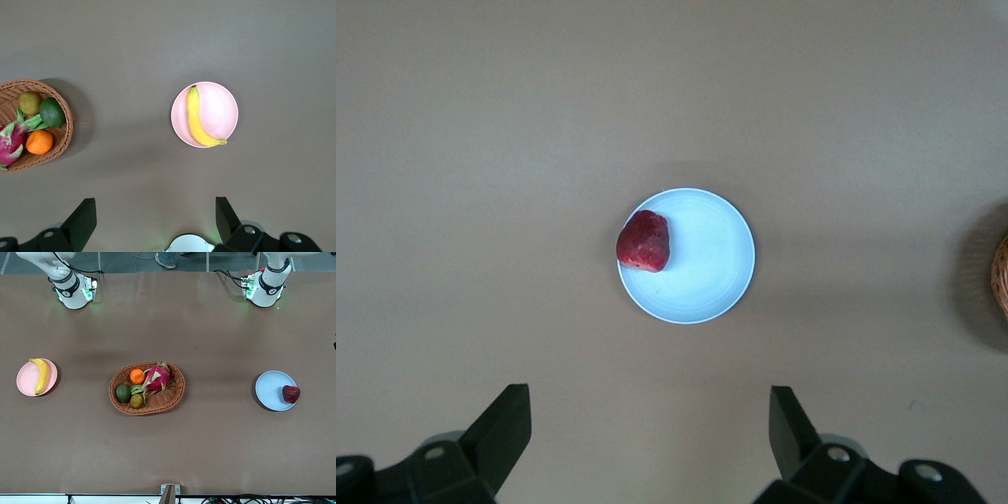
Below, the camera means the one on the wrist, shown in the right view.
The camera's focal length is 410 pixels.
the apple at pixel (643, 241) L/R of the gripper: left
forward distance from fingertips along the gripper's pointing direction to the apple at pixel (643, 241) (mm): 379
